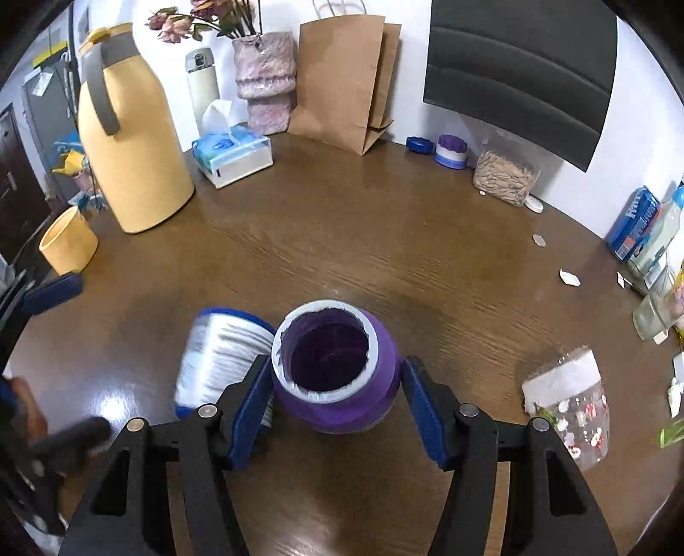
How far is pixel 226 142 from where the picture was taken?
326 mm

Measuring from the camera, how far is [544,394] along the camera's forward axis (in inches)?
5.31

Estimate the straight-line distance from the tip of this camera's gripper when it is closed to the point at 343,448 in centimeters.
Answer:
7.8

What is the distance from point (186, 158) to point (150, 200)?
235 millimetres

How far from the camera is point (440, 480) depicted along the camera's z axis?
140 mm

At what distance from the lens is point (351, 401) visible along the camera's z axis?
0.09 metres

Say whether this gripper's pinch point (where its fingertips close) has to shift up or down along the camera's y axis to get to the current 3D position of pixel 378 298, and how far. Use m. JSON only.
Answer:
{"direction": "up", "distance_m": 0.030}

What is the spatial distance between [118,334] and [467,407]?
30.3 cm

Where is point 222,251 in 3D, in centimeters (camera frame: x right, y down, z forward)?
(-12.7, -4.3, 26.7)

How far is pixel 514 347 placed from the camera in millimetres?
199

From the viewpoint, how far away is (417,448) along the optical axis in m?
0.16

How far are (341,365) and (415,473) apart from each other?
101 millimetres

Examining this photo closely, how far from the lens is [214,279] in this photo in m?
0.24

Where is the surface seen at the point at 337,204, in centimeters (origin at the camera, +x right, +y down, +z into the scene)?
(-0.1, -10.7, 31.5)

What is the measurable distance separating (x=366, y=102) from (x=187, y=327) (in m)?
0.40

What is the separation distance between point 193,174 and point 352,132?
11.32 inches

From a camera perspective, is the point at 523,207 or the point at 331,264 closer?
the point at 331,264

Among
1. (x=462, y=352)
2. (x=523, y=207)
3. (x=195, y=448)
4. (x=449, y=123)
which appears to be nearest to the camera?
(x=195, y=448)

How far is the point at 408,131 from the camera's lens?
432 mm

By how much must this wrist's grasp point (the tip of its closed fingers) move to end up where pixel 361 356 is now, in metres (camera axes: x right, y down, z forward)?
(0.011, -0.001, 0.007)

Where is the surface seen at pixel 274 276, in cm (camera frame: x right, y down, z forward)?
(-6.1, -1.4, 24.7)

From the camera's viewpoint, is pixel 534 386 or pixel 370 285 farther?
pixel 370 285

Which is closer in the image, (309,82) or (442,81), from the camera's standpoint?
(442,81)

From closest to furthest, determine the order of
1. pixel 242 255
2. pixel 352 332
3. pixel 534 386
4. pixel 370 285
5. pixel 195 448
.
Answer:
pixel 195 448
pixel 352 332
pixel 534 386
pixel 370 285
pixel 242 255

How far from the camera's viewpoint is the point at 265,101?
1.354ft

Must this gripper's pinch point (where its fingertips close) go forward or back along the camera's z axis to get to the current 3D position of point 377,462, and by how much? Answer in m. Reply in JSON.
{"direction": "forward", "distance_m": 0.022}

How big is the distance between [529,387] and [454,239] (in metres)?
0.19
